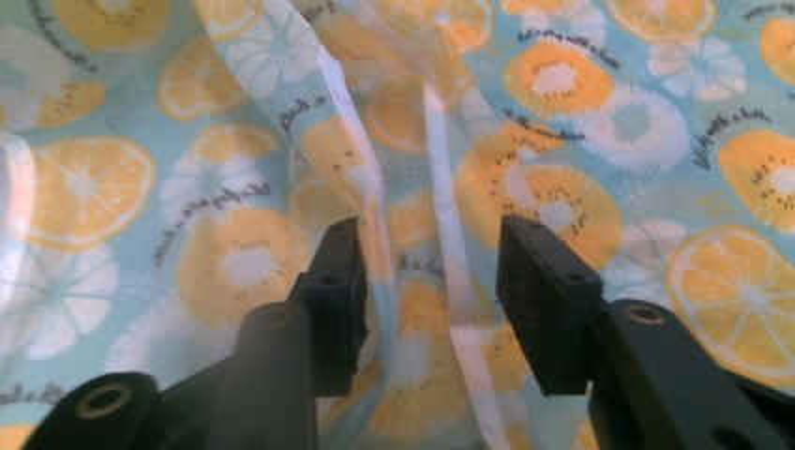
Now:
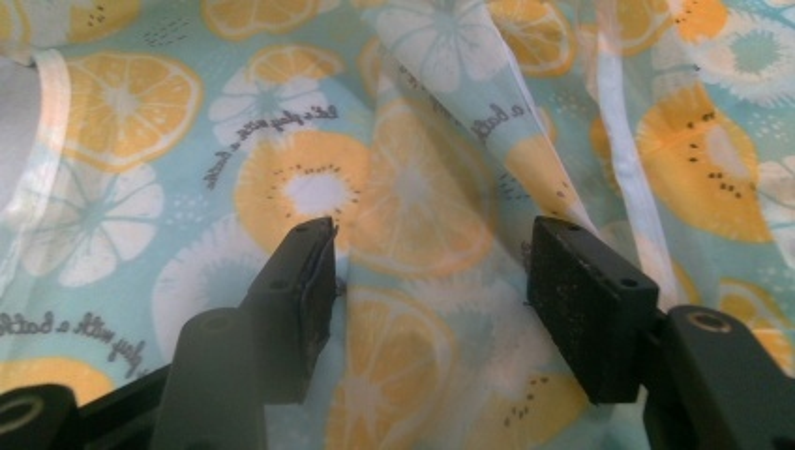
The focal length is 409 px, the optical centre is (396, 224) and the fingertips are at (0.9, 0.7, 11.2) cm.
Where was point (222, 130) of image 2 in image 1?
[169, 209]
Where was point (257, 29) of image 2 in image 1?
[203, 109]
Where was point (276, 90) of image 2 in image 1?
[217, 169]
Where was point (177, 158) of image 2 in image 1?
[129, 237]
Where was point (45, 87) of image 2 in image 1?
[14, 178]
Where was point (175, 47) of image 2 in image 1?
[132, 129]
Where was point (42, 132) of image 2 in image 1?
[9, 223]
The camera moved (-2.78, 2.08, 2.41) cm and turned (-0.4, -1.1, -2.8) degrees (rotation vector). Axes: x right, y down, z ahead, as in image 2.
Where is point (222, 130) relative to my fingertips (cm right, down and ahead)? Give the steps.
In image 1: (169, 209)
Lens distortion: small
Without the rotation = (169, 209) rotated by (0.4, 1.1, 2.8) degrees = (180, 196)
Parallax in y = 196 − 130 = 66 px
Pixels from centre = 196 − 224 = -28 px
Depth = (focal length × move down − pixels from centre × move ahead) / parallax = (409 × 2.08 − (-28) × 2.41) / 66 = (850.72 − (-67.48)) / 66 = 918.2 / 66 = 13.9 cm
Right of the camera = (x − centre x) × depth / focal length = (222 − 396) × 13.9 / 409 = -5.9 cm
Down from the camera = (y − centre y) × depth / focal length = (130 − 224) × 13.9 / 409 = -3.2 cm
From the fingertips = (right, down, depth) − fingertips = (-5.9, -3.2, 13.9) − (0.9, 0.7, 11.2) = (-6.8, -3.9, 2.7) cm
Would closing now pinch that exact spot? no
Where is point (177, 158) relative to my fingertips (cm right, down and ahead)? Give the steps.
In image 1: (129, 237)
Lens distortion: small
Without the rotation = (129, 237) rotated by (0.4, 1.1, 2.8) degrees = (140, 221)
Parallax in y = 221 − 158 = 63 px
Pixels from centre = 221 − 224 = -3 px
Depth = (focal length × move down − pixels from centre × move ahead) / parallax = (409 × 2.08 − (-3) × 2.41) / 63 = (850.72 − (-7.23)) / 63 = 857.95 / 63 = 13.6 cm
Right of the camera = (x − centre x) × depth / focal length = (177 − 396) × 13.6 / 409 = -7.3 cm
Down from the camera = (y − centre y) × depth / focal length = (158 − 224) × 13.6 / 409 = -2.2 cm
From the fingertips = (right, down, depth) − fingertips = (-7.3, -2.2, 13.6) − (0.9, 0.7, 11.2) = (-8.2, -2.9, 2.4) cm
Would closing now pinch that exact spot? no
